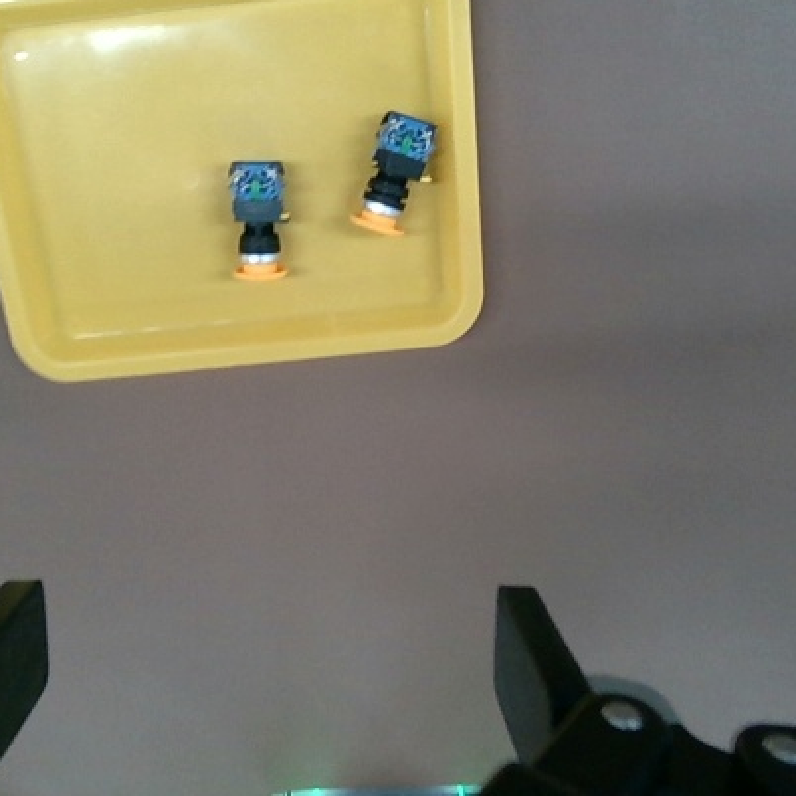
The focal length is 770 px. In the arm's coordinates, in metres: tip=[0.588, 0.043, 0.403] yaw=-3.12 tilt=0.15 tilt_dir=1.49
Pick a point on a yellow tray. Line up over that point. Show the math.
Yellow tray: at (111, 92)
Going straight down, the gripper lands at: (317, 258)
Gap right in the image ≈ -0.139 m
Gap up in the image ≈ 0.117 m
Image right, in the arm's axes = (cos(yaw), sin(yaw)) = (cos(-3.12), sin(-3.12)) = (-1.000, -0.022)
Image up, in the arm's axes = (-sin(yaw), cos(yaw)) = (0.022, -1.000)
Move = gap right * image right + gap up * image up = -0.139 * (-1.000, -0.022) + 0.117 * (0.022, -1.000) = (0.142, -0.114) m
Goal = tip + move = (0.588, 0.043) + (0.142, -0.114) = (0.730, -0.071) m
Length of the move = sqrt(0.142^2 + (-0.114)^2) = 0.182 m
Already lined up (within 0.02 m)? 0.182 >= 0.02, so no
